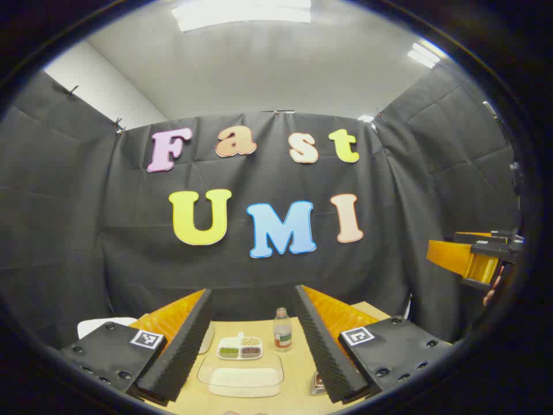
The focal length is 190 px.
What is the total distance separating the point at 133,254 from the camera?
2.688ft

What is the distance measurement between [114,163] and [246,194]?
996mm

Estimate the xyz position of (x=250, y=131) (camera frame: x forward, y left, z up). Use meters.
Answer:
(1.067, 0.152, 0.546)

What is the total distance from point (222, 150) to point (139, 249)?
85.4cm

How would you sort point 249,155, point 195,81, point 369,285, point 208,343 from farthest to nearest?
point 195,81 > point 249,155 > point 369,285 > point 208,343

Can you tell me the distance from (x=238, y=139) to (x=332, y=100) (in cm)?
202.6

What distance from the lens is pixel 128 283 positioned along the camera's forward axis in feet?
2.55

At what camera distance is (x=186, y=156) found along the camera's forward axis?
3.265ft

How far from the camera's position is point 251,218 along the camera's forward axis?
0.98 metres

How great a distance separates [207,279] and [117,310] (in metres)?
0.82

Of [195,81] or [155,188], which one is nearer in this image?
[155,188]

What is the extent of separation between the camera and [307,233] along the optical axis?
38.39 inches

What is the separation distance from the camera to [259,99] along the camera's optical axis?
7.406 ft

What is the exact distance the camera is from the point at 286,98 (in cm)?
224.6

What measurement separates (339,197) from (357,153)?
16.12 inches

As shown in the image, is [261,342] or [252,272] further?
[252,272]

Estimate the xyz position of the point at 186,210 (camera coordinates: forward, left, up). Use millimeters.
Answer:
(927, 495, -15)

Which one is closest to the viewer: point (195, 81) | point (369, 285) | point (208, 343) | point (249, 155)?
point (208, 343)

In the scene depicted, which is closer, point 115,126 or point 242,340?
point 242,340

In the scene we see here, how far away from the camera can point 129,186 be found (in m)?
0.88

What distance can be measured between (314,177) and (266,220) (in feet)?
1.31

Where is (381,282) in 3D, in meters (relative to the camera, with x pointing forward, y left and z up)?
(0.794, -0.581, -0.440)

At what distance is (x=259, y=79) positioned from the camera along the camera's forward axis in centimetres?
185.6
